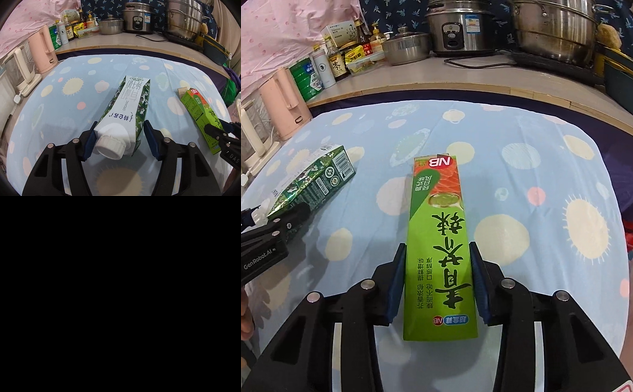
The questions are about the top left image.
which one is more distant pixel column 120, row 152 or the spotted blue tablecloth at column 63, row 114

the spotted blue tablecloth at column 63, row 114

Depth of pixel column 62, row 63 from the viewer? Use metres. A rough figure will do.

0.32 m

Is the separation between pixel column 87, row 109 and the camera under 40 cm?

yes

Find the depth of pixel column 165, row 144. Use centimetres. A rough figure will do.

7 cm

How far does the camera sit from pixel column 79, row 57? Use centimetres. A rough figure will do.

35 cm

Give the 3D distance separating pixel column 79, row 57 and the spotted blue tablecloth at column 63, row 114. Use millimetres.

290 mm

